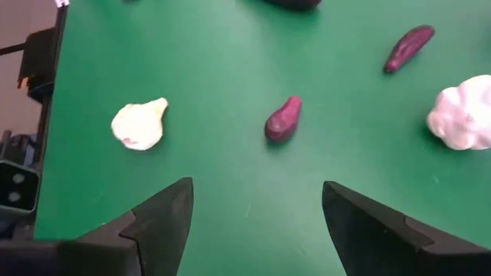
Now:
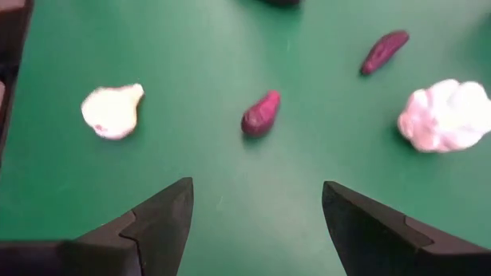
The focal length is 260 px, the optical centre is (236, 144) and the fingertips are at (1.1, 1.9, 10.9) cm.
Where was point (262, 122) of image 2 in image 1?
[285, 128]
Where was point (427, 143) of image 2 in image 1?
[461, 142]
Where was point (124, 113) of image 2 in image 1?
[151, 126]
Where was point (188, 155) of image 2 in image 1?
[212, 163]
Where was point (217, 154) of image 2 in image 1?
[241, 161]
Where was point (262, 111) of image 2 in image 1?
[284, 117]
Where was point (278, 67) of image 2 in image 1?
[297, 72]
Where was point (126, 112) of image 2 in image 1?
[152, 125]
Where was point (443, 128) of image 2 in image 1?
[478, 125]
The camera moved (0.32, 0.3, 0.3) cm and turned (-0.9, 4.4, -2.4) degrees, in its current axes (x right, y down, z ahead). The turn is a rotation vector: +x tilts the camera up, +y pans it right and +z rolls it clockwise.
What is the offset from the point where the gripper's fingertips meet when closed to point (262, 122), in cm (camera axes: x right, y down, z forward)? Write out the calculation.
Match in image 1: (285, 128)
Lens distortion: small
Corrected for the turn = (285, 128) rotated by (0.9, -4.4, 2.4) degrees = (265, 126)
Disparity in y = 126 − 122 = 4 px, too small to triangulate
Depth ≈ 22.8 cm
Right of the camera = (x − centre x) × depth ÷ focal length = (262 − 236) × 22.8 ÷ 260 = 2.3 cm
Down from the camera = (y − centre y) × depth ÷ focal length = (122 − 144) × 22.8 ÷ 260 = -1.9 cm
From the fingertips = (right, down, depth) − fingertips = (2.3, -1.9, 22.8) − (1.1, 1.9, 10.9) = (1.2, -3.8, 11.9) cm
If I closed now, would that point be between the fingertips? no
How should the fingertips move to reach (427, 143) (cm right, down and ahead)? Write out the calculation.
Match in image 1: (461, 142)
Lens distortion: small
Corrected for the turn = (461, 142) rotated by (0.9, -4.4, 2.4) degrees = (428, 147)
Disparity in y = 147 − 143 = 4 px, too small to triangulate
Depth ≈ 21.3 cm
Right of the camera ≈ 15.9 cm
Down from the camera ≈ -0.1 cm
From the fingertips = (right, down, depth) − fingertips = (15.9, -0.1, 21.3) − (1.1, 1.9, 10.9) = (14.8, -2.0, 10.4) cm
If I closed now, would that point be between the fingertips? no
